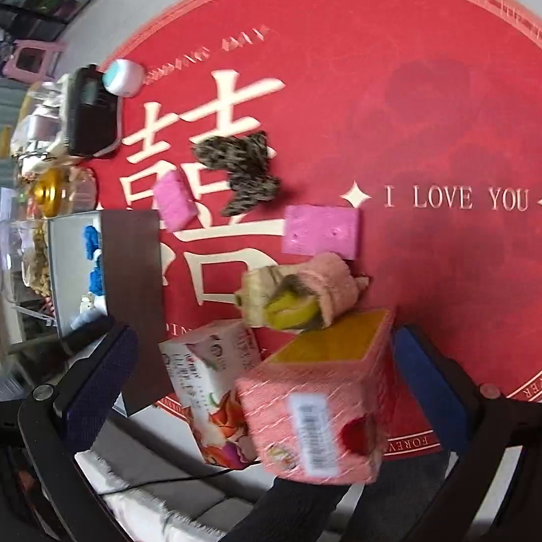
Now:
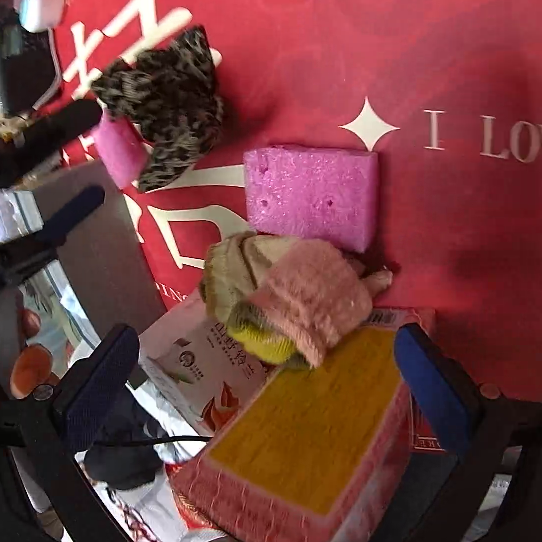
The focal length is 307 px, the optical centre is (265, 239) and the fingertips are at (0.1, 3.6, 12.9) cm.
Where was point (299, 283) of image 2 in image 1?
[320, 266]
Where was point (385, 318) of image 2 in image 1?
[365, 310]
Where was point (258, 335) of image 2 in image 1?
[293, 298]
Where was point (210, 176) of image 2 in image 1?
[249, 228]
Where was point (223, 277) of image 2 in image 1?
[257, 287]
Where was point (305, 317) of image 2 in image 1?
[324, 282]
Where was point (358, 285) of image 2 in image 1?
[351, 278]
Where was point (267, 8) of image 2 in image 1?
[306, 131]
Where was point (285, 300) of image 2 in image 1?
[312, 274]
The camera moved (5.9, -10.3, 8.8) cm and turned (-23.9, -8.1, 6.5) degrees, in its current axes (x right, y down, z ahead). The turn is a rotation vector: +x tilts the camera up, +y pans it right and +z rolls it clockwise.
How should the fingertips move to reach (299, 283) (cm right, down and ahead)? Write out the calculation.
Match in image 1: (320, 266)
Lens distortion: small
With the camera's turn undone = (320, 266) rotated by (23.9, 8.1, -6.5) degrees = (367, 123)
Parallax in y = 123 − 283 = -160 px
Pixels from centre = 123 − 239 = -116 px
Depth = (focal length × move down − pixels from centre × move ahead) ÷ parallax = (307 × (-10.3) − (-116) × 8.8) ÷ (-160) = (-3162.1 − (-1020.8)) ÷ (-160) = -2141.3 ÷ (-160) = 13.4 cm
Right of the camera = (x − centre x) × depth ÷ focal length = (299 − 265) × 13.4 ÷ 307 = 1.5 cm
Down from the camera = (y − centre y) × depth ÷ focal length = (283 − 239) × 13.4 ÷ 307 = 1.9 cm
From the fingertips = (right, down, depth) − fingertips = (1.5, 1.9, 13.4) − (0.1, 3.6, 12.9) = (1.4, -1.7, 0.5) cm
Between the fingers? maybe
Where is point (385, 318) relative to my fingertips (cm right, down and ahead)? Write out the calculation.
Match in image 1: (365, 310)
Lens distortion: large, but it has little effect on this depth
With the camera's turn undone = (365, 310) rotated by (23.9, 8.1, -6.5) degrees = (416, 165)
Parallax in y = 165 − 318 = -153 px
Pixels from centre = 165 − 239 = -74 px
Depth = (focal length × move down − pixels from centre × move ahead) ÷ parallax = (307 × (-10.3) − (-74) × 8.8) ÷ (-153) = (-3162.1 − (-651.2)) ÷ (-153) = -2510.9 ÷ (-153) = 16.4 cm
Right of the camera ≈ 7.0 cm
Down from the camera ≈ 4.6 cm
From the fingertips = (right, down, depth) − fingertips = (7.0, 4.6, 16.4) − (0.1, 3.6, 12.9) = (6.9, 1.0, 3.5) cm
Between the fingers? no
